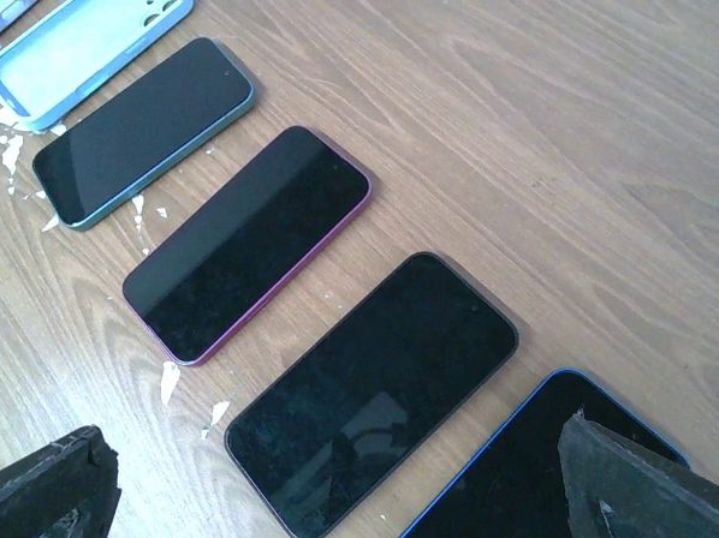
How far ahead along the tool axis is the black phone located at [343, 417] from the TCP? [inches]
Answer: Along the gripper's pointing direction, the black phone located at [343, 417] lies ahead of the fingertips by 4.2 inches.
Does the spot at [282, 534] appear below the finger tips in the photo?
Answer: Yes.
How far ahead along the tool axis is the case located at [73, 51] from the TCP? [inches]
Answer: Along the gripper's pointing direction, the case located at [73, 51] lies ahead of the fingertips by 12.1 inches.
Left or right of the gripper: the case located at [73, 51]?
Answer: In this image, the case located at [73, 51] sits on the gripper's left.
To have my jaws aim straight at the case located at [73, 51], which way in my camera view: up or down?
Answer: Aiming the end effector at the case located at [73, 51] requires, in the camera image, a move up.
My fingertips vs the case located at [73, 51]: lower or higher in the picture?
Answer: In the picture, the fingertips appear lower than the case located at [73, 51].
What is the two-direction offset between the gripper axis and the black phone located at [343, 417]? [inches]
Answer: In gripper coordinates, pointing the fingers straight at the black phone located at [343, 417] calls for a shift of 0.1 inches right and 3.4 inches down.
